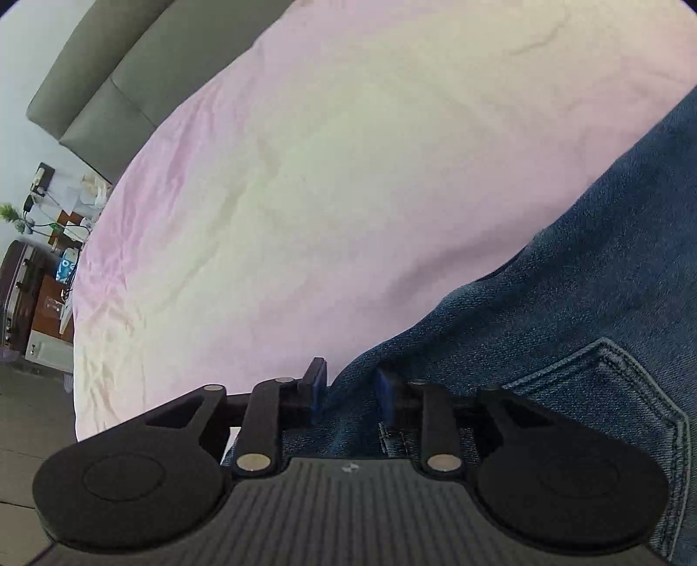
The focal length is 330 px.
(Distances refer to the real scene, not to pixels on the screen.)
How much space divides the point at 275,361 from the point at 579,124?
269mm

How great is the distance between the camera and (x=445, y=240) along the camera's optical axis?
0.185 m

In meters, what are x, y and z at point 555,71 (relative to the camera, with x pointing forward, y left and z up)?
(0.170, -0.158, 0.171)

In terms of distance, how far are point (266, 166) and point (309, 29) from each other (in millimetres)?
264

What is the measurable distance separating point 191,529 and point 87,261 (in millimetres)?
684

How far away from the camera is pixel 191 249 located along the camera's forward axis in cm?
32.9

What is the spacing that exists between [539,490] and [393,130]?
0.248 meters

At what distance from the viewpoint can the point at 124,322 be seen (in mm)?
393

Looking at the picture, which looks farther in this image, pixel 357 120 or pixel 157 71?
pixel 157 71

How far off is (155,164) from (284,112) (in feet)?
0.927

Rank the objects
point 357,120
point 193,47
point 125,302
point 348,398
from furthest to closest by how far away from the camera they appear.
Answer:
point 193,47 → point 125,302 → point 357,120 → point 348,398

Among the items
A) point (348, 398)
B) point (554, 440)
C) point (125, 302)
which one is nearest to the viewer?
point (554, 440)

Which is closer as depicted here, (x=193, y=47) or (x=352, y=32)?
(x=352, y=32)

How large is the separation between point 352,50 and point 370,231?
0.246m

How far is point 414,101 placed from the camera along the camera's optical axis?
23.0 cm

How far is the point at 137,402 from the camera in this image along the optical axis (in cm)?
31.7

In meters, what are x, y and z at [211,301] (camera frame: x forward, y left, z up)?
(0.282, 0.130, -0.009)

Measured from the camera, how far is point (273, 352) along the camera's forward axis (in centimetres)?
22.5

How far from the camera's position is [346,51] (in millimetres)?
298

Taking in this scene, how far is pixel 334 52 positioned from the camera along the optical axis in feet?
1.008

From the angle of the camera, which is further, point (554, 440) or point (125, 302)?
point (125, 302)

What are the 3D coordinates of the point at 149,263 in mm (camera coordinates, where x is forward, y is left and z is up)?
(385, 279, 40)

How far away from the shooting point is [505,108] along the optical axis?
0.613 feet
